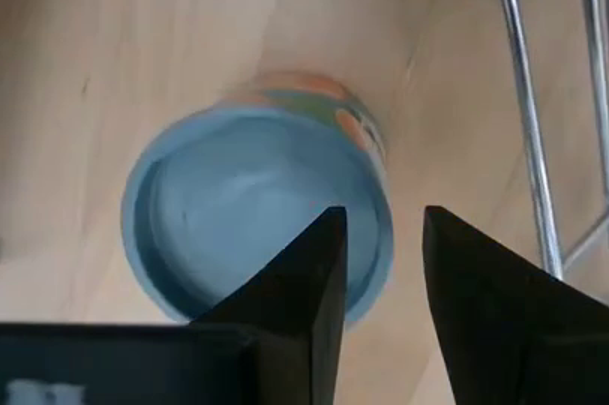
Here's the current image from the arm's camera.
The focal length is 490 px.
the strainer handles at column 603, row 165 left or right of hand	right
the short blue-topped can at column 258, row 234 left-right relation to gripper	left
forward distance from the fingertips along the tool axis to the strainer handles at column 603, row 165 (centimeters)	5.4
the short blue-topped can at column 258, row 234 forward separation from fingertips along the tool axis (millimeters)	7
